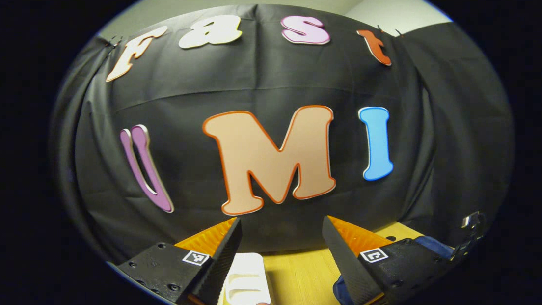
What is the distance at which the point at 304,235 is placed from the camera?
418 millimetres

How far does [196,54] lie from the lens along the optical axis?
1.106 feet

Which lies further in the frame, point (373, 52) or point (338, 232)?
point (373, 52)

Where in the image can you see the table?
[301, 284]

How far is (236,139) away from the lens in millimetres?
357

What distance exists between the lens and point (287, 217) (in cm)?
40.0

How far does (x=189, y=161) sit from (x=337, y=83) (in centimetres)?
47.6

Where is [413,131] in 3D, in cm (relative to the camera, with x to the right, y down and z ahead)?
(62.4, -10.2, 47.7)

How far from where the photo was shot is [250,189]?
1.222 feet

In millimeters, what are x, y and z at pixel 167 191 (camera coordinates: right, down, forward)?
(-284, 119, 348)

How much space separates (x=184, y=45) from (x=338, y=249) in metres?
0.604

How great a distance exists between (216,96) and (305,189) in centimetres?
35.9

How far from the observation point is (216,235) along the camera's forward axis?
10.0 cm

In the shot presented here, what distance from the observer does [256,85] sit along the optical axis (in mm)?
371

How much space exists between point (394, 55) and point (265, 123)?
772mm

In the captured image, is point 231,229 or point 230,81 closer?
point 231,229

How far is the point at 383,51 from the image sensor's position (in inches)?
16.70

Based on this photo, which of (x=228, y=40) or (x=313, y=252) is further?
(x=313, y=252)
